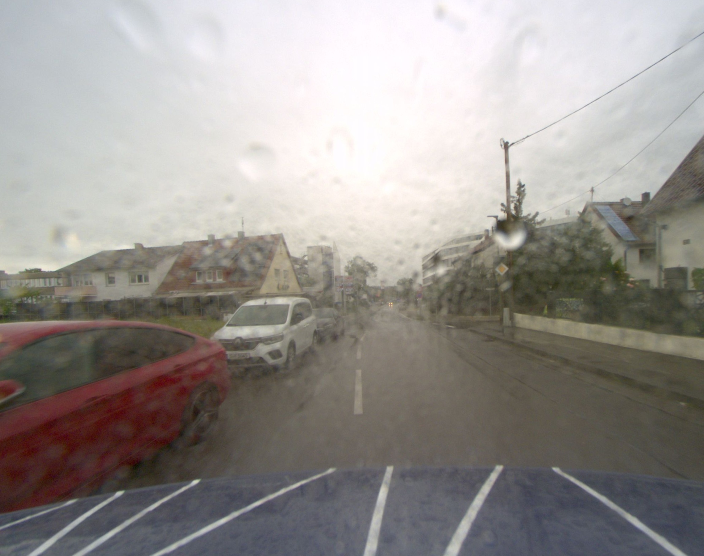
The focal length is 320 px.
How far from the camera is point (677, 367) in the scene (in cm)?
613

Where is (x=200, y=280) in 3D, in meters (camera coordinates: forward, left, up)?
(34.99, 14.97, -0.40)

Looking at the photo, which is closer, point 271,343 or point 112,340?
point 112,340

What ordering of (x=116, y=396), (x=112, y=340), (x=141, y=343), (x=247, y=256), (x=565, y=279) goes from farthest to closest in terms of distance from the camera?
(x=247, y=256), (x=565, y=279), (x=141, y=343), (x=112, y=340), (x=116, y=396)

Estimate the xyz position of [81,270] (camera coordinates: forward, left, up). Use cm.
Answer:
(3833, 2813, 57)

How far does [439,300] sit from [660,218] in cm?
2490

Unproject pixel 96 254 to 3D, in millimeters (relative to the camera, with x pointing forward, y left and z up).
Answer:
(42814, 29675, 2494)

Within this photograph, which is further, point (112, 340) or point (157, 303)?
point (157, 303)

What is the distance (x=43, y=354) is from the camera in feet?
8.77

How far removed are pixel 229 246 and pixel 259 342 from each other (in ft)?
106

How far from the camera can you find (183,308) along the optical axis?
30.5 metres

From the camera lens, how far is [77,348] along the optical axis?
9.62 feet

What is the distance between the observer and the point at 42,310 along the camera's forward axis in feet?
117

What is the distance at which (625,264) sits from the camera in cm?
2692

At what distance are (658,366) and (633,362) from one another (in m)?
1.11

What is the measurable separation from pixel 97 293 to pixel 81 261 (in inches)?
216

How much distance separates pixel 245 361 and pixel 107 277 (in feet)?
127

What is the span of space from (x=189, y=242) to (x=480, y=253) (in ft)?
107

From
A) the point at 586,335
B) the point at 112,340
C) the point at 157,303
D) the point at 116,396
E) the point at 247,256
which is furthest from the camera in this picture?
the point at 247,256

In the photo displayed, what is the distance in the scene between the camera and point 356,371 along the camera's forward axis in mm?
7675

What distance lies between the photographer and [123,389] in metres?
3.09

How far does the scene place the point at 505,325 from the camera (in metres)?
16.1

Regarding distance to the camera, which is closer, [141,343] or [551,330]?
[141,343]
